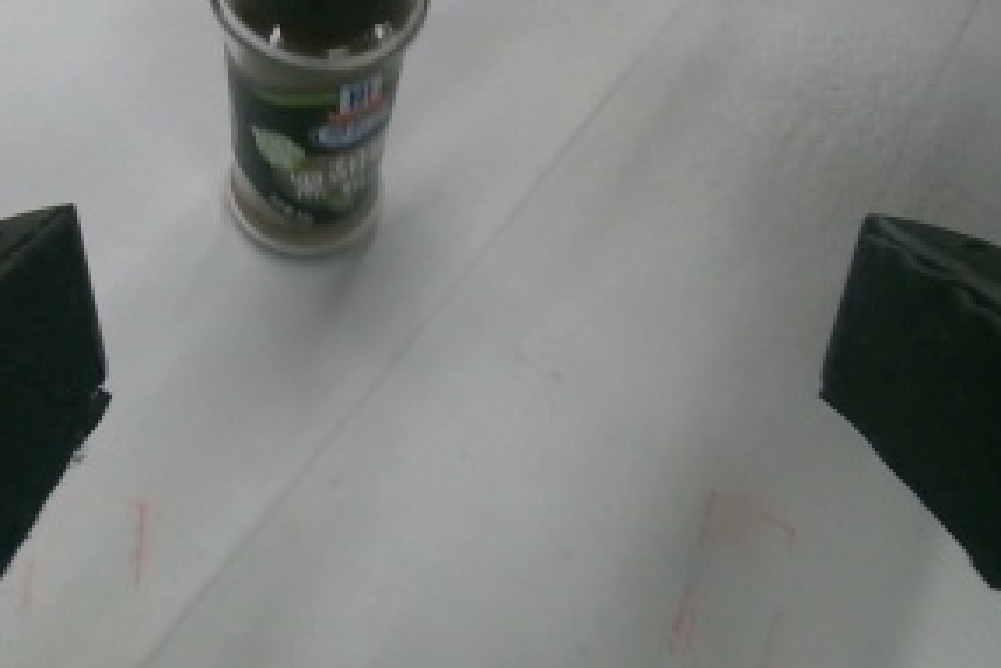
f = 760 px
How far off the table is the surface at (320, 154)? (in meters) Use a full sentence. The surface at (320, 154) is 0.047 m above the table.
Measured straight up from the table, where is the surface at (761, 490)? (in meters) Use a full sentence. Measured up from the table, the surface at (761, 490) is at 0.000 m.
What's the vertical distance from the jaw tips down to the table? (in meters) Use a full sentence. The tool tip's height over the table is 0.088 m.
